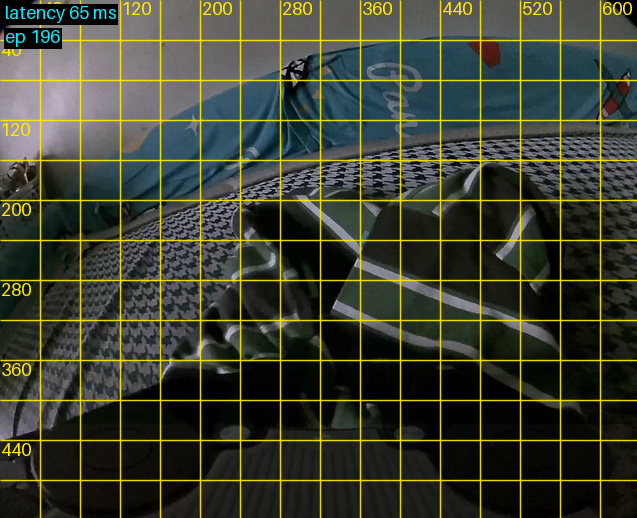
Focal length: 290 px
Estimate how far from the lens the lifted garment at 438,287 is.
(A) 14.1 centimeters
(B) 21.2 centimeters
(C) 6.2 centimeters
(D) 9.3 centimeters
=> (A)
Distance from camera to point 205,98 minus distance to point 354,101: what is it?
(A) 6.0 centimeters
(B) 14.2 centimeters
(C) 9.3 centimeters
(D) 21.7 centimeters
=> (C)
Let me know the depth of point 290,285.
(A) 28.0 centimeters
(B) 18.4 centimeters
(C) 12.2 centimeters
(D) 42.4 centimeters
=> (B)
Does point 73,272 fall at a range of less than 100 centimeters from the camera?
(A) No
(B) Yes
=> (B)
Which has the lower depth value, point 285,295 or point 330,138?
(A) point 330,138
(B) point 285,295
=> (B)
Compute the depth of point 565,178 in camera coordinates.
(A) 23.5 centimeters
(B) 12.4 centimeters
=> (A)
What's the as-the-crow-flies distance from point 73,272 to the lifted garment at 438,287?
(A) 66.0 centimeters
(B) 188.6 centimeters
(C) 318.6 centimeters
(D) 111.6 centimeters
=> (A)
